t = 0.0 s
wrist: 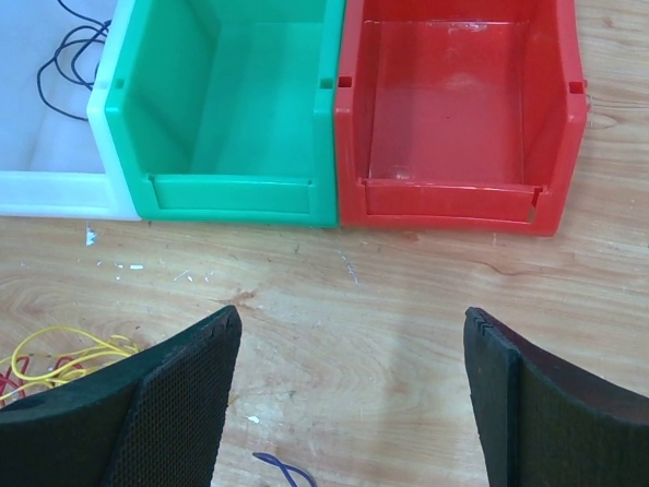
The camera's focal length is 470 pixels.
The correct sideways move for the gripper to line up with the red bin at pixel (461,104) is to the right.
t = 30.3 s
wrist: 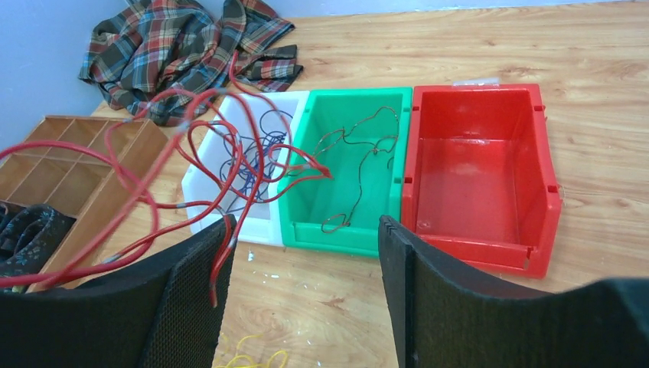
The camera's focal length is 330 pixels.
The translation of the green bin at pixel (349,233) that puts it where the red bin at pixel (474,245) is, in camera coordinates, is 4.2 inches right, 0.2 inches down and 1.4 inches back.
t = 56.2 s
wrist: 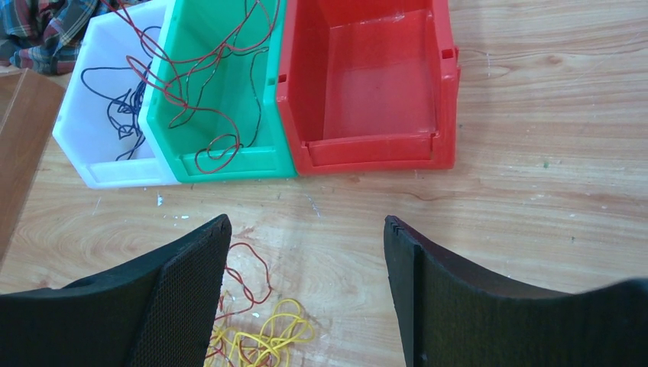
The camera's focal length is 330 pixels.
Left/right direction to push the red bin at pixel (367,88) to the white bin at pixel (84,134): left.
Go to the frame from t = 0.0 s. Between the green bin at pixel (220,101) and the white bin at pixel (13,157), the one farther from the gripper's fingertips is the white bin.
